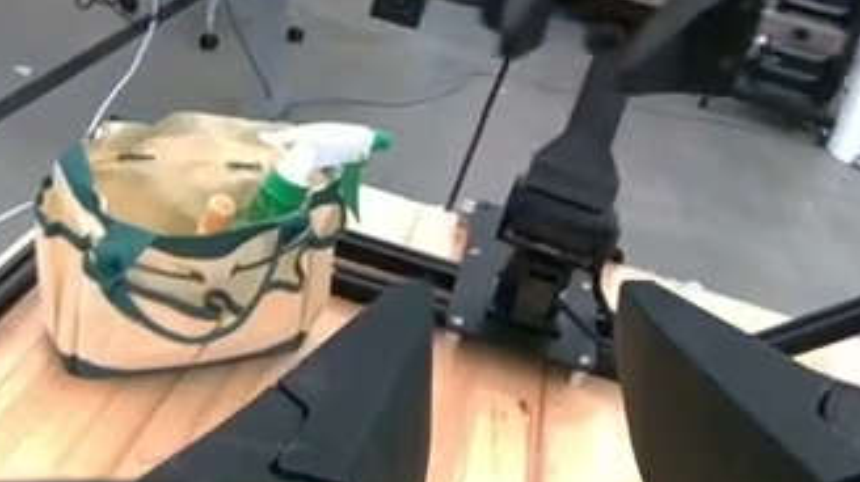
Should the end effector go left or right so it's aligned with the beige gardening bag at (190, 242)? For the beige gardening bag at (190, 242), it's left.
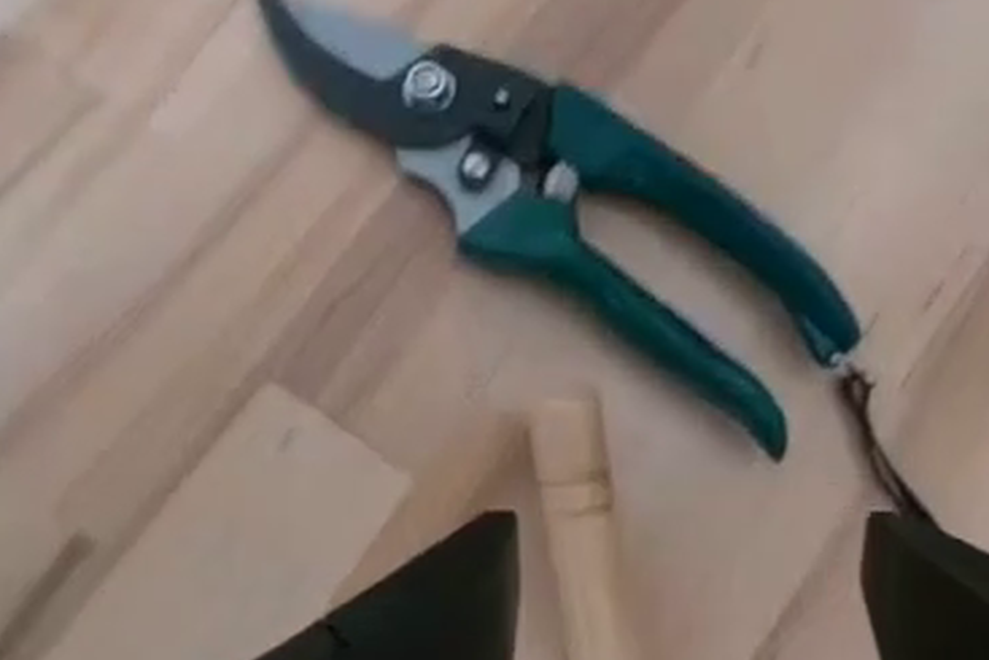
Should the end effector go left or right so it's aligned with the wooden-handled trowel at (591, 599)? For the wooden-handled trowel at (591, 599), it's left.
